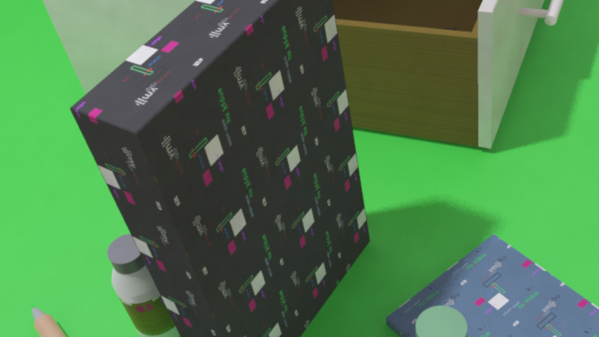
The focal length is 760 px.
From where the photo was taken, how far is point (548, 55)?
825mm

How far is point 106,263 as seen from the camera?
71.6cm

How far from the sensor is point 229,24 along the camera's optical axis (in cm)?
44.6

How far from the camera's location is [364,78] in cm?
73.2

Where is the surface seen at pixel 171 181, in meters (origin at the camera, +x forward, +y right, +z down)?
(0.424, -0.072, 0.007)

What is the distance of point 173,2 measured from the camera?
2.453 feet

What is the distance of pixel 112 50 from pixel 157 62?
1.418 ft

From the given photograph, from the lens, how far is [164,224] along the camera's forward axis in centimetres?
44.6

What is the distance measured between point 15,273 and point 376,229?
34.8cm

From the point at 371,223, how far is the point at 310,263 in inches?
4.65

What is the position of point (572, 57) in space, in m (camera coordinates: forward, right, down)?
(0.816, 0.290, -0.118)

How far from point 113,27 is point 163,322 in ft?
1.140

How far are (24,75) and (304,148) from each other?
0.573 metres

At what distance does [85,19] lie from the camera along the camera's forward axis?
81.9cm

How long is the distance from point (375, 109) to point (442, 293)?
0.703ft

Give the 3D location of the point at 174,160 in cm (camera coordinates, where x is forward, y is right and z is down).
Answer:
(42.1, -6.9, -0.4)

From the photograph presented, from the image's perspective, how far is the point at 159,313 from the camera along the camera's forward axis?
612mm

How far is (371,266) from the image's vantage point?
2.174 feet
